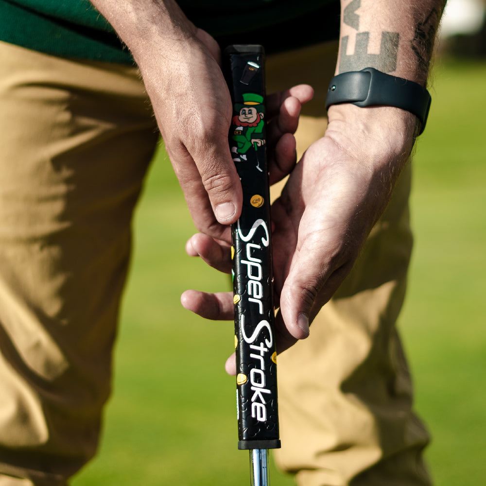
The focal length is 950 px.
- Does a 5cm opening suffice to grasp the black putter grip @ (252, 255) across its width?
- Yes
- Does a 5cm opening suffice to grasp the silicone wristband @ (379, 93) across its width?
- Yes
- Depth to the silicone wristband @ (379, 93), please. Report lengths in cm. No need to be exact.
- 61cm
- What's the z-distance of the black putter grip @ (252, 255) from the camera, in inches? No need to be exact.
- 24in
